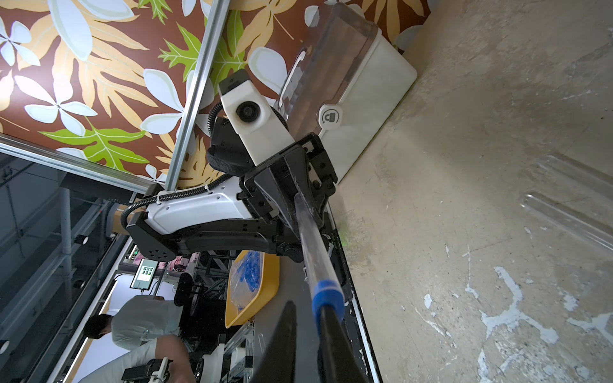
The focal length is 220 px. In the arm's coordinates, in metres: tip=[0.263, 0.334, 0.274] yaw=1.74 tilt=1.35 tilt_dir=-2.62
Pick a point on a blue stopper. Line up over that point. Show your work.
Blue stopper: at (327, 293)
Going straight down, the gripper lands at: (539, 354)
Error right in the image ≈ 0.009 m (measured parallel to the ground, though from here the point appears left of the landing spot)
Error up in the image ≈ 0.007 m
Image right, in the arm's axes = (cos(yaw), sin(yaw)) = (cos(1.74), sin(1.74)) = (-0.168, 0.986)
Image up, in the arm's axes = (-sin(yaw), cos(yaw)) = (-0.986, -0.168)
Move = error right × image right + error up × image up = 0.009 × (-0.168, 0.986) + 0.007 × (-0.986, -0.168) = (-0.008, 0.008) m
New position = tip + move = (0.263, 0.334) + (-0.008, 0.008) = (0.255, 0.342) m
Length of the move = √((-0.008)² + 0.008²) = 0.011 m
Lined up already (within 0.02 m)? 0.011 < 0.02, so yes
